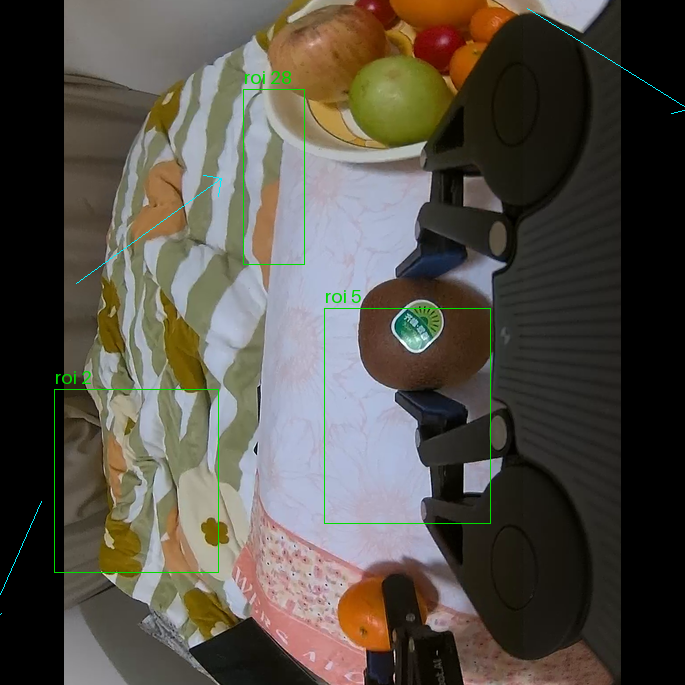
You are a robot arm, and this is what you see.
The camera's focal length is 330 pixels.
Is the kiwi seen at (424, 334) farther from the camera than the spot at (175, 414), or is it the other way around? spot at (175, 414)
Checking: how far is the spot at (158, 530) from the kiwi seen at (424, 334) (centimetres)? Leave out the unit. 90.5
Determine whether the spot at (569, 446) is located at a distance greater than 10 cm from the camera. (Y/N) N
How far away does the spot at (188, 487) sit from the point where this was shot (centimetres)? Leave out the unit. 57.6
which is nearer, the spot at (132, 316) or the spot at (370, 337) spot at (370, 337)
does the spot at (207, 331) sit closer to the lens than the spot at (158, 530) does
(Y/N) Y
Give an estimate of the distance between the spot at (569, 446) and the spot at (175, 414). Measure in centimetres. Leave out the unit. 69.8
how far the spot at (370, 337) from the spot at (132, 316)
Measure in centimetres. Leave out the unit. 81.0
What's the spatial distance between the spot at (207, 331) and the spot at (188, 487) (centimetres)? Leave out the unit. 34.5
